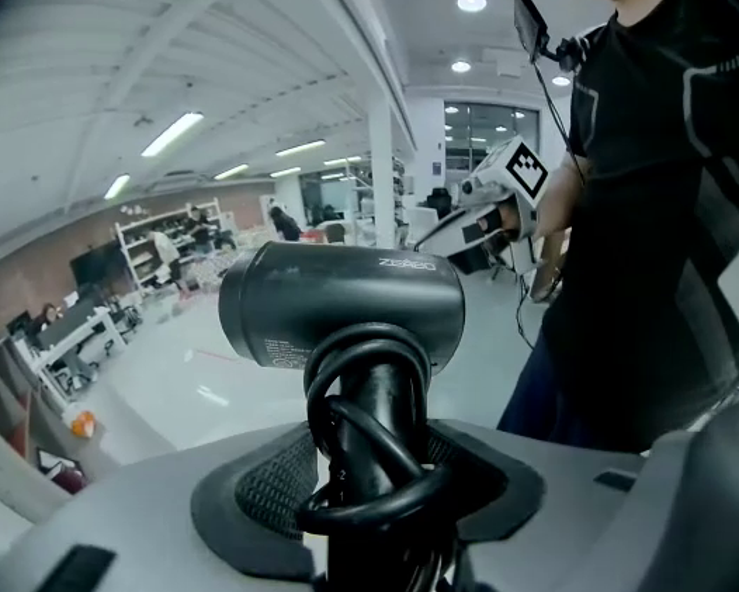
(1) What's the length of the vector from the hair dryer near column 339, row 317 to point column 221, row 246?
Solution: Approx. 505 cm
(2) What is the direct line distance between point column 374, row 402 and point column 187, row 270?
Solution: Approx. 508 cm
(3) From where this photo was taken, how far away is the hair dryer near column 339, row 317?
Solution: Approx. 11 cm
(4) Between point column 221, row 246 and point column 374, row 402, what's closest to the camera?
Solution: Point column 374, row 402
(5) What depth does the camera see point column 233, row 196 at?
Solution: Approx. 472 cm
